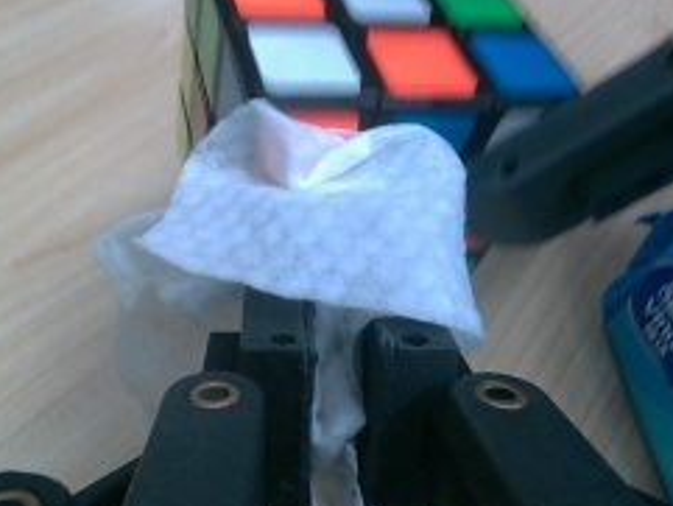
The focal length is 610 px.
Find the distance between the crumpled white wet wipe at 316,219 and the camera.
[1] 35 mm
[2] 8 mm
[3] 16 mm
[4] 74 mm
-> 4
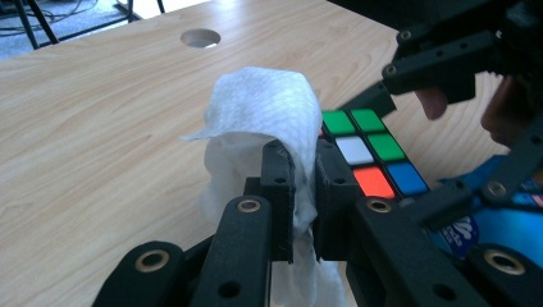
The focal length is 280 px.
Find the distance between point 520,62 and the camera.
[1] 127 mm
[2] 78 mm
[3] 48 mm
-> 1
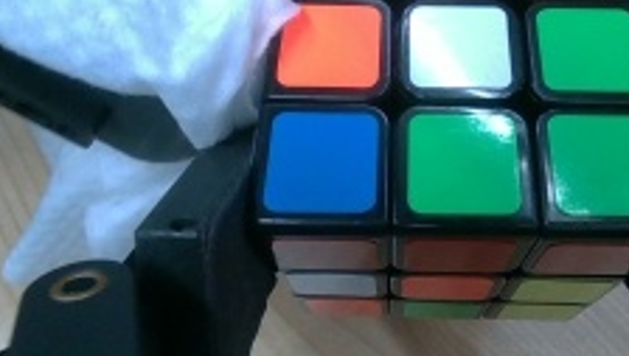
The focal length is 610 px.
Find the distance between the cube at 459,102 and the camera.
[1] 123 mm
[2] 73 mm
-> 2
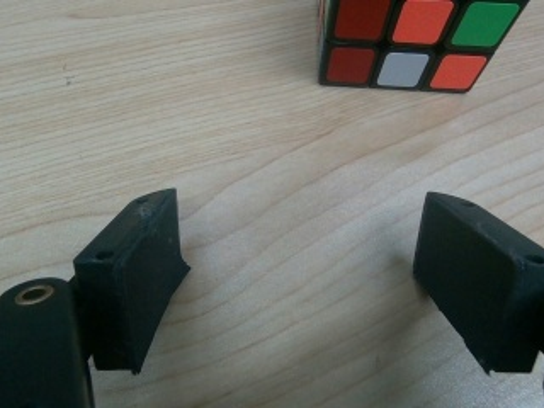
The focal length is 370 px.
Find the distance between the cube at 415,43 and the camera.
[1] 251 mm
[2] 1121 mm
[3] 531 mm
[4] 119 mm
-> 4
